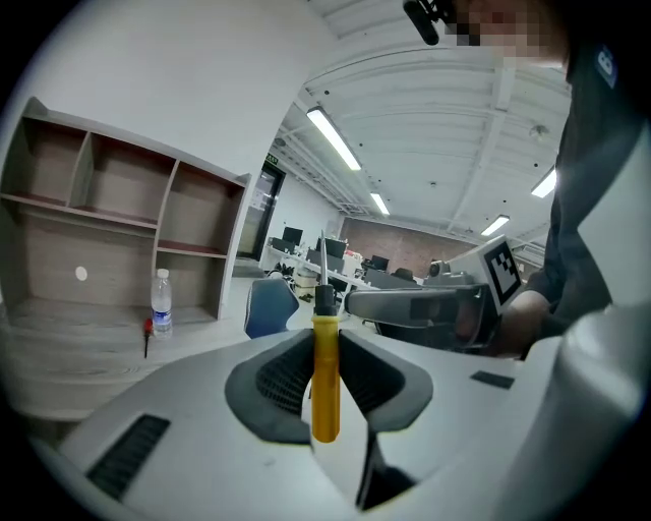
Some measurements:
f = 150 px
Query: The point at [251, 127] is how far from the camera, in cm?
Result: Somewhere near 51.7 cm.
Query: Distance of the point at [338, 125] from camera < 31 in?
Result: No
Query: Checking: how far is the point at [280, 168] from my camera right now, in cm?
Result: I'd estimate 327.8 cm.
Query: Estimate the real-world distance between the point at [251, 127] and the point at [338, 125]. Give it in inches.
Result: ~74.6 in
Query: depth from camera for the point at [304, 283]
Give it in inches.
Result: Roughly 124.3 in.
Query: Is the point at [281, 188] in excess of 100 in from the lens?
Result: Yes
